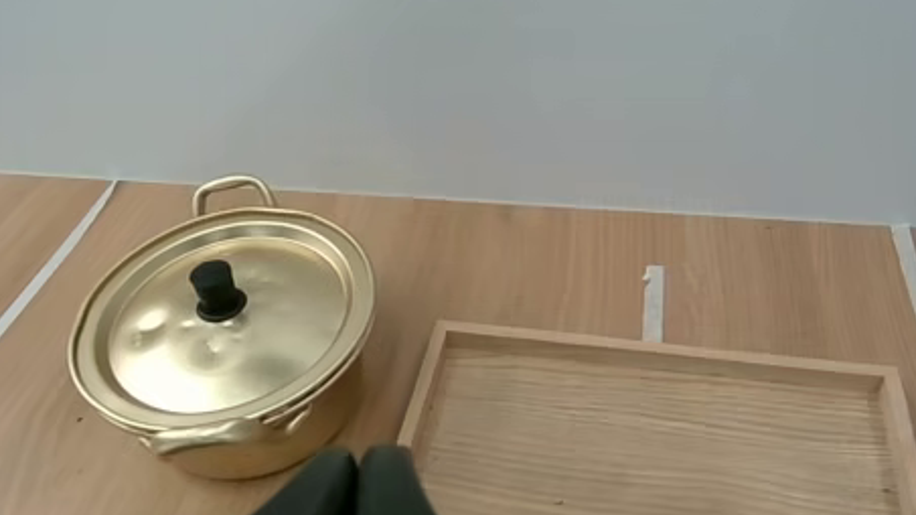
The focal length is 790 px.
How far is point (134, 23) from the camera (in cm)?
56.4
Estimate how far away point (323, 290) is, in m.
0.449
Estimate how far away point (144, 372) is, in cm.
41.6
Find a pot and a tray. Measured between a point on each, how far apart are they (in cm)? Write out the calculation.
Pot: at (223, 345), depth ≈ 41.7 cm
Tray: at (902, 475), depth ≈ 38.5 cm
Difference in the image plane ≈ 34.8 cm
Depth difference = 41.7 - 38.5 = 3.2 cm
Total distance = √(difference in the image plane² + depth difference²) = √(34.8² + 3.2²) = 34.9 cm
